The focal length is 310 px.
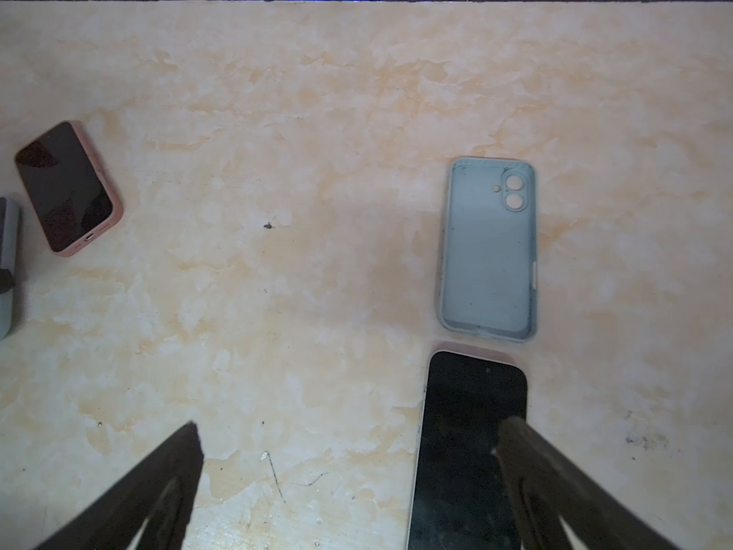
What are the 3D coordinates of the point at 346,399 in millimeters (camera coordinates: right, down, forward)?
(-17, 91, 243)

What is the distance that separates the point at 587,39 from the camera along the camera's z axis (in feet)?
1.08

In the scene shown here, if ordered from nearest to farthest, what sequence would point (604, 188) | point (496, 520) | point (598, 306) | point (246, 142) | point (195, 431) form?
point (195, 431) → point (496, 520) → point (598, 306) → point (604, 188) → point (246, 142)

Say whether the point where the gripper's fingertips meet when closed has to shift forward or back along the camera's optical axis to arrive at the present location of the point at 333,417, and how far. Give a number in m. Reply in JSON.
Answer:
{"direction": "forward", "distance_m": 0.144}

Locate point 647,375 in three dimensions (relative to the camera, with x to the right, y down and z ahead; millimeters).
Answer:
(204, 68, 237)

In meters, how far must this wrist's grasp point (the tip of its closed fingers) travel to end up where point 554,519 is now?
0.05

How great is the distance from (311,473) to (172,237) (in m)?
0.23

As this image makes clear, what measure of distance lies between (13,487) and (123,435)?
0.306ft

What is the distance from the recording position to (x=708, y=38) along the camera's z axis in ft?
1.05

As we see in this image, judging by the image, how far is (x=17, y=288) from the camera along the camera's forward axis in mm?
286

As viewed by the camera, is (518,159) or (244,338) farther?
(518,159)

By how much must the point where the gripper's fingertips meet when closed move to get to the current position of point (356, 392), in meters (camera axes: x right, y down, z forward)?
(-0.005, 0.038, 0.148)

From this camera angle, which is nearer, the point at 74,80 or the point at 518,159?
the point at 518,159

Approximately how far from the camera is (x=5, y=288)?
10.43 inches

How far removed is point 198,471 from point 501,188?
0.949 feet

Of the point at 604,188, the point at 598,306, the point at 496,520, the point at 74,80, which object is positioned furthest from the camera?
the point at 74,80

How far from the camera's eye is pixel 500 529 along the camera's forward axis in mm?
212

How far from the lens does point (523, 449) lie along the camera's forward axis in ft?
0.30

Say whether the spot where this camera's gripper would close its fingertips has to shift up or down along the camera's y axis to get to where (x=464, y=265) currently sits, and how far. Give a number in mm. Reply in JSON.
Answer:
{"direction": "up", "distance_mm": 56}

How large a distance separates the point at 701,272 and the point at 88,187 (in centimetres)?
56.0

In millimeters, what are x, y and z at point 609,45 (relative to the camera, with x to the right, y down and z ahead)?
(251, -222, 324)

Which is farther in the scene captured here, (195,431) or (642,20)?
(642,20)

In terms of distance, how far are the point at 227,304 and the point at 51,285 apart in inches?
7.19

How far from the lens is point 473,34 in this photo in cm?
34.0

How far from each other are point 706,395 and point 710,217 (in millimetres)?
135

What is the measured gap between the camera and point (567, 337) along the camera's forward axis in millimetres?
248

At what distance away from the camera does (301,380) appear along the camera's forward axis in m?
0.25
